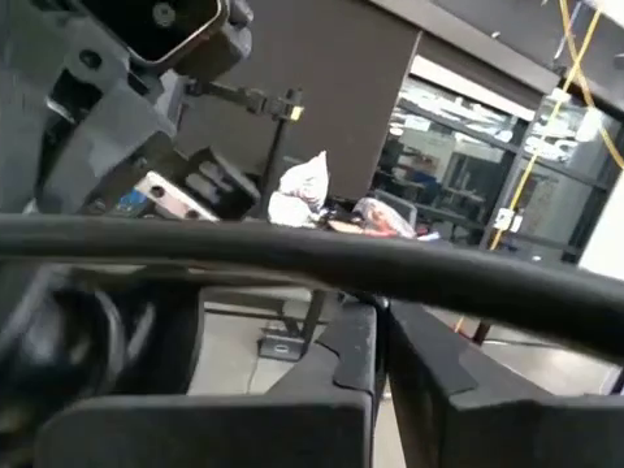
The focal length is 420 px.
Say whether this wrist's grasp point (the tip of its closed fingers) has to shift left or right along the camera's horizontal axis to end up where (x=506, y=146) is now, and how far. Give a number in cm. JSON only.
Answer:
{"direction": "right", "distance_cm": 183.4}

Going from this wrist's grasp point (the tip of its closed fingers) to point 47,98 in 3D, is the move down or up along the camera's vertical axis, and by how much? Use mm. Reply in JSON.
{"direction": "up", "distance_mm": 55}

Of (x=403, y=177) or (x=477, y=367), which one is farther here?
(x=403, y=177)

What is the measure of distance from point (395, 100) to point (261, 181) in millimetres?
2447

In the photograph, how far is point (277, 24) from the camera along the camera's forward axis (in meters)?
3.10

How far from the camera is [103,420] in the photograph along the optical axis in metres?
0.04

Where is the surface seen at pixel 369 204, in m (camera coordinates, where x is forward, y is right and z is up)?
(2.573, 0.361, 0.180)

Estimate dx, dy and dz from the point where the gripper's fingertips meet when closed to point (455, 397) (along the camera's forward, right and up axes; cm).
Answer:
(-5.1, 0.1, -0.4)

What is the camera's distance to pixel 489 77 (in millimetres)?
3612

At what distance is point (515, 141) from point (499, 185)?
17.28 inches

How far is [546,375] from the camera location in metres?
3.28

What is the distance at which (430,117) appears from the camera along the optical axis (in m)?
3.65

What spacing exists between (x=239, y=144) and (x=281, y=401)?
3132mm

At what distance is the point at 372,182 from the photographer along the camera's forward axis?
143.98 inches

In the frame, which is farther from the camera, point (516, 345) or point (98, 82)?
point (516, 345)

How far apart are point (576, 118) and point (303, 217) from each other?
3.02 metres

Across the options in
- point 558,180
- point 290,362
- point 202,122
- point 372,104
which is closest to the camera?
point 290,362

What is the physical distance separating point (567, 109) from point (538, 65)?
2.014 feet

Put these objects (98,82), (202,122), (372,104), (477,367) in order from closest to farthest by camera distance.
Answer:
(477,367) → (98,82) → (202,122) → (372,104)

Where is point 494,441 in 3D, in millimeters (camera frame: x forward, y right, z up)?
(43, 20, -22)

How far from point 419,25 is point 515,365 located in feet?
9.40

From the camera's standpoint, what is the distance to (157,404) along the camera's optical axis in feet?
0.12

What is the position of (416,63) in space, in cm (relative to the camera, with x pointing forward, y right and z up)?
(345.6, 88.1, 143.3)

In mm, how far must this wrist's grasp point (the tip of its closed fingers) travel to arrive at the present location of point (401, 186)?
3796

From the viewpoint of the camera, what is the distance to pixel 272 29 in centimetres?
310.7

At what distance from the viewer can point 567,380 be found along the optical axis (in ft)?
10.73
